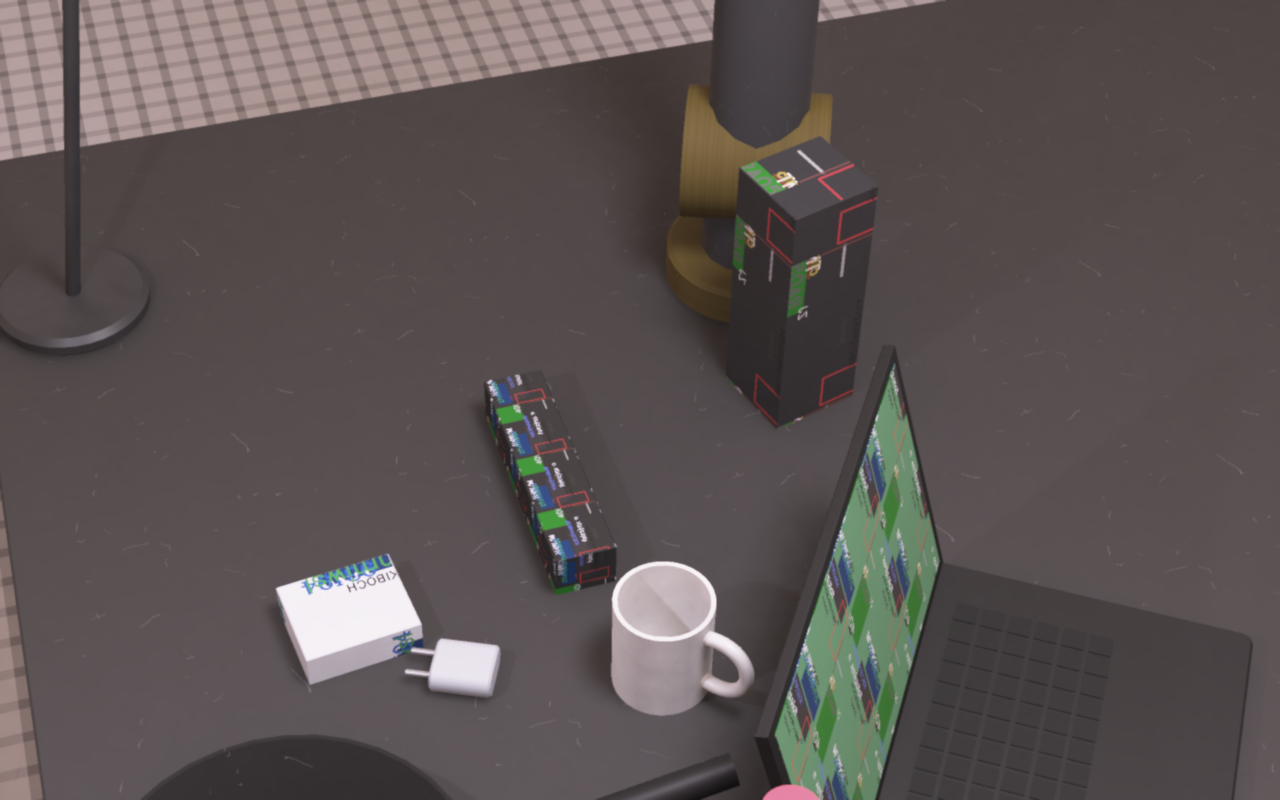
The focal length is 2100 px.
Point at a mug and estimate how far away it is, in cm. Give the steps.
Location: (669, 661)
Edges: (652, 563), (691, 707)
Span in pixels = sqrt((691 - 652)^2 + (707 - 563)^2) = 149 px
True span ≈ 10.1 cm
Depth = focal length * true span / span in pixels = 2100 * 10.1 / 149 = 142.3 cm
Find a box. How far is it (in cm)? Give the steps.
Location: (550, 483)
Edges: (516, 494), (582, 468)
Span in pixels = sqrt((582 - 516)^2 + (494 - 468)^2) = 71 px
True span ≈ 5.2 cm
Depth = focal length * true span / span in pixels = 2100 * 5.2 / 71 = 153.8 cm
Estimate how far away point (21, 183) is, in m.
1.820
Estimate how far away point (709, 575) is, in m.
1.513
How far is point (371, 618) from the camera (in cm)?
144.3
